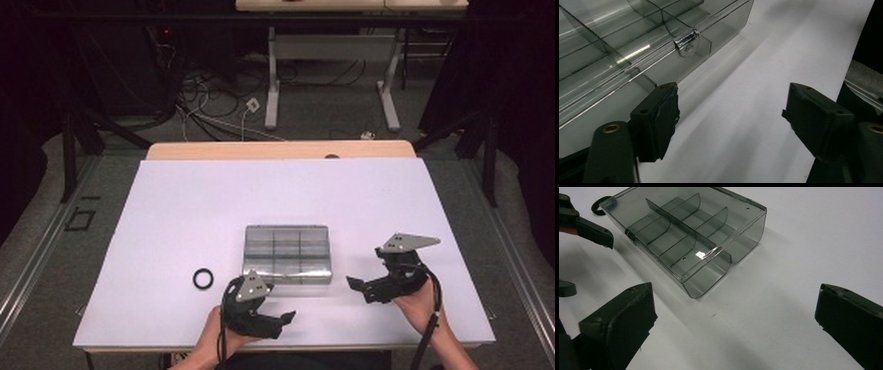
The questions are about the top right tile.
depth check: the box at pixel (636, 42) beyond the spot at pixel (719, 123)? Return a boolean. True
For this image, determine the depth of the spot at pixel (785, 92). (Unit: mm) 155 mm
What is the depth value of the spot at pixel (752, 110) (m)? 0.140 m
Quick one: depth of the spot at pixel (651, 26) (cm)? 16.5 cm
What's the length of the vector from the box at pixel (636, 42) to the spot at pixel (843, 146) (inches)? 6.7 in
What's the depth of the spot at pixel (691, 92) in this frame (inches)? 5.5 in
